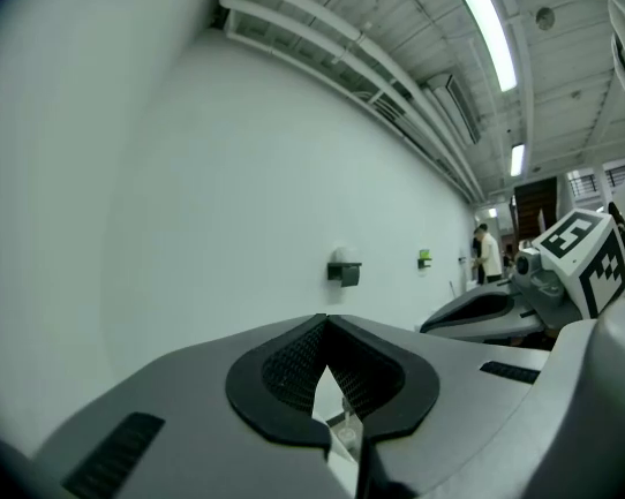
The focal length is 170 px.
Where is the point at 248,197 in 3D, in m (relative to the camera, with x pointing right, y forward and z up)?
(-0.301, 0.767, 0.238)

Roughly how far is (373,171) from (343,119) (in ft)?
1.636

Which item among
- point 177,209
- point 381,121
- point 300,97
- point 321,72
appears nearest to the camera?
point 177,209

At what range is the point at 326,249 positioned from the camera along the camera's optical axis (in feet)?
3.283

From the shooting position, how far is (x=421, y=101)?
3.617ft

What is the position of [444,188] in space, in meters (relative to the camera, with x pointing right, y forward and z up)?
(2.355, 2.503, 1.046)

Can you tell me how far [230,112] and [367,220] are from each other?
110.1cm

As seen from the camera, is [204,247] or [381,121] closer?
[204,247]

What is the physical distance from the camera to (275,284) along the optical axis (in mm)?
823

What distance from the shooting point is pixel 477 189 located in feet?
9.596

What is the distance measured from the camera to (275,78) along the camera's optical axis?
834 millimetres

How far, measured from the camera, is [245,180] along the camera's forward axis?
75.7 centimetres

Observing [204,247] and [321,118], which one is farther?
[321,118]

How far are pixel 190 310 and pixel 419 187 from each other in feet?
7.802

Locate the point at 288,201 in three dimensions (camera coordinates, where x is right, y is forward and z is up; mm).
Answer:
(-125, 882, 252)

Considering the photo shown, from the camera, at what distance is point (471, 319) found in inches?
4.74

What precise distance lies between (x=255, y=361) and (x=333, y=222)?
1.014 meters

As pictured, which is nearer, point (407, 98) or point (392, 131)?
point (407, 98)

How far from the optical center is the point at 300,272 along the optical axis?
90.2cm

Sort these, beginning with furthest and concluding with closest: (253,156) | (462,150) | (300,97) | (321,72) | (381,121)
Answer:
(462,150) → (381,121) → (321,72) → (300,97) → (253,156)

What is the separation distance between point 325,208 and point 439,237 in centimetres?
200.7

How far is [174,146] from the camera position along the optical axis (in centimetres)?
57.0

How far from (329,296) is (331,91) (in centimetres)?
159.8
